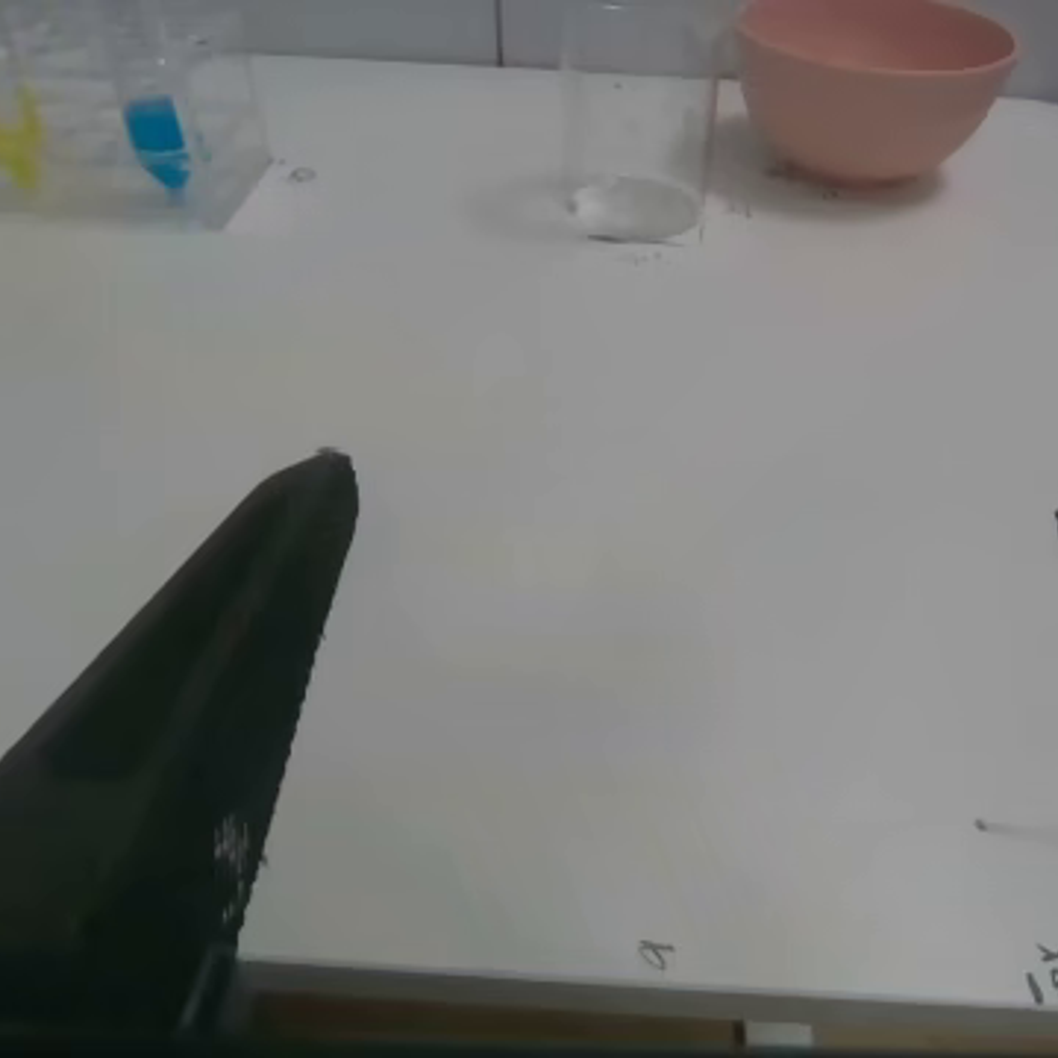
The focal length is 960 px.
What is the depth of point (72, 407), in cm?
35.3
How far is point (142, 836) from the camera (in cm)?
7.1
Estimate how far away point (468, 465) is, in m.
0.34
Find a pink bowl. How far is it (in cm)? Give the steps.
Position in the image: (874, 74)
Edges: (745, 92), (997, 92)
Size in pixels = 997 - 745 = 252 px
True size ≈ 12.4 cm
Distance from the camera = focal length * true size / size in pixels = 960 * 12.4 / 252 = 47.2 cm
